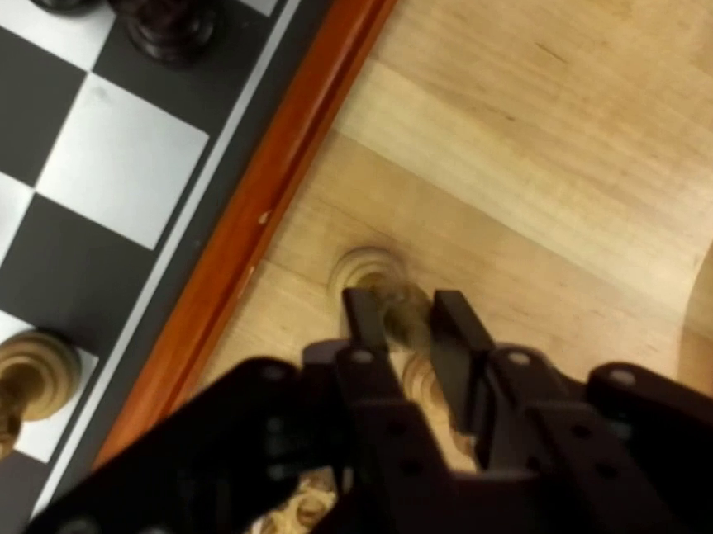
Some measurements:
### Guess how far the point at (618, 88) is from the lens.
It's about 21.8 cm away.

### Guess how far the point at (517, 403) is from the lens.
It's about 11.3 cm away.

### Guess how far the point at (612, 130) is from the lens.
It's about 22.0 cm away.

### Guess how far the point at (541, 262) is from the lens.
It's about 22.4 cm away.

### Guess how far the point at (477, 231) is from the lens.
It's about 21.8 cm away.

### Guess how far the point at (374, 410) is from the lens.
It's about 10.1 cm away.

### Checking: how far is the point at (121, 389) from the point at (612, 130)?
About 18.8 cm apart.

